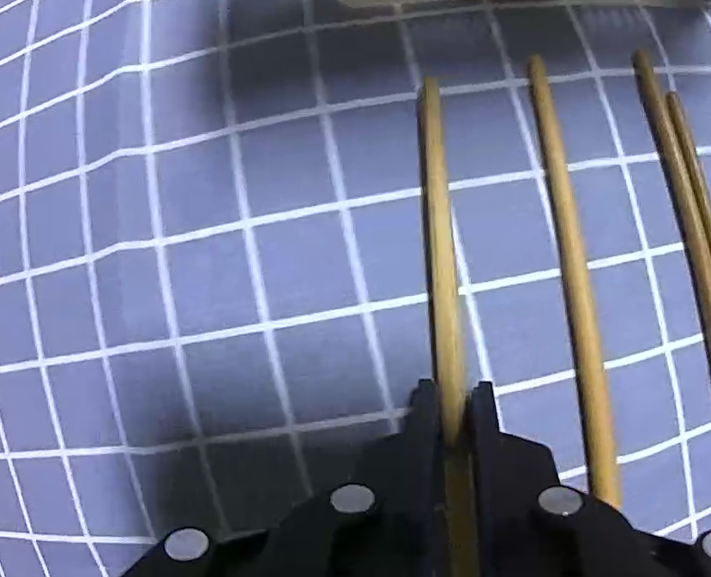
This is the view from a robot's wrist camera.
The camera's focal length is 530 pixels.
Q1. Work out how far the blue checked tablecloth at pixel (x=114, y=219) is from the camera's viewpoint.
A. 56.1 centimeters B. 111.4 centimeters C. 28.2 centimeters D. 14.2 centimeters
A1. D

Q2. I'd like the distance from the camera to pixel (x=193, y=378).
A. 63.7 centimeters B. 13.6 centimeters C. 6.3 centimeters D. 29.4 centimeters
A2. B

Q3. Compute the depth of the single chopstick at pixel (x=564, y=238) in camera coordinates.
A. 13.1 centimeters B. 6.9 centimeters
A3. A

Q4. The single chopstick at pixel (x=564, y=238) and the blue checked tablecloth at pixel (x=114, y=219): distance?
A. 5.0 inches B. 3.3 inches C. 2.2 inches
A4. A

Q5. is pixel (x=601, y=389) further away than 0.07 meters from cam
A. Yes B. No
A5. A

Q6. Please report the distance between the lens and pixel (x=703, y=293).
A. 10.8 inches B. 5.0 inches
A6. B

